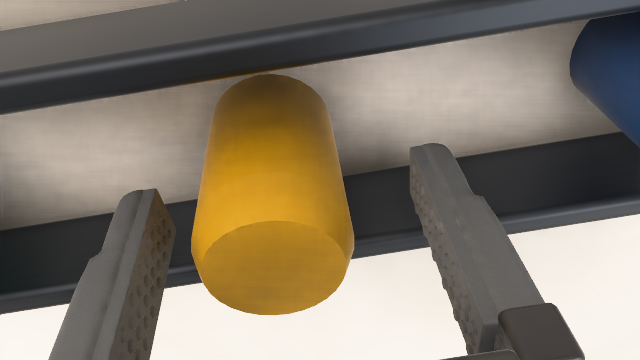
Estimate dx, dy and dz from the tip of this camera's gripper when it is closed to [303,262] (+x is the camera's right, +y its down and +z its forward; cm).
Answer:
(0.5, 1.7, -2.3)

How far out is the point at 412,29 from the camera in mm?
102

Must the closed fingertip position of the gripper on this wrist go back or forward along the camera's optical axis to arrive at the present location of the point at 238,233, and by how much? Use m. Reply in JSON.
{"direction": "back", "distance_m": 0.031}

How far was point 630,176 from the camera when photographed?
0.493ft

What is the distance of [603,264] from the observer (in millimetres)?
222

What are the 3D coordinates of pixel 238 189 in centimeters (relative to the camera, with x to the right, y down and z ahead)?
(-1.8, 0.2, 10.3)

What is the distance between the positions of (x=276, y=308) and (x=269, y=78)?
0.07m

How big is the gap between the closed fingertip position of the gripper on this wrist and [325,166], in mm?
18

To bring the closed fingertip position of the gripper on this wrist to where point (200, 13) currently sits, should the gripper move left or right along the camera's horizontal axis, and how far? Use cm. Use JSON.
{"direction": "left", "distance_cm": 2.1}

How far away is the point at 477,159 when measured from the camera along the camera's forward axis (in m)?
0.17

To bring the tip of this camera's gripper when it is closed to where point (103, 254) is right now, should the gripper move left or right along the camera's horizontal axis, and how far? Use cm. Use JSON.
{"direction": "left", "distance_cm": 4.1}

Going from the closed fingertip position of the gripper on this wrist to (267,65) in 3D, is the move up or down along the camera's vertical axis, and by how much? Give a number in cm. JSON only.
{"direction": "up", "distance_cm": 2.9}

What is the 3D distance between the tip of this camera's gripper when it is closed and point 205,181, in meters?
0.02

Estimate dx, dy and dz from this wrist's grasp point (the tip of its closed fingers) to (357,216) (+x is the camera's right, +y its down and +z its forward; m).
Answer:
(0.021, 0.009, 0.022)

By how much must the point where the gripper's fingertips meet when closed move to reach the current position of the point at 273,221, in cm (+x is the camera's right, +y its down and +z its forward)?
(-0.1, 0.6, -3.2)

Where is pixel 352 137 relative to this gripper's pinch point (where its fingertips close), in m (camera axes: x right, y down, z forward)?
(0.020, -0.017, 0.032)

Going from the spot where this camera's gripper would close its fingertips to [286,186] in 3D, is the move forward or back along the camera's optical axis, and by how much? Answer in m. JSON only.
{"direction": "back", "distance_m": 0.028}

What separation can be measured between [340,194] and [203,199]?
0.03m

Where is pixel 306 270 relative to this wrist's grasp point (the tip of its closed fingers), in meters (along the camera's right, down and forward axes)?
(0.006, 0.019, -0.021)

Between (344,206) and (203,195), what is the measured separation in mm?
34
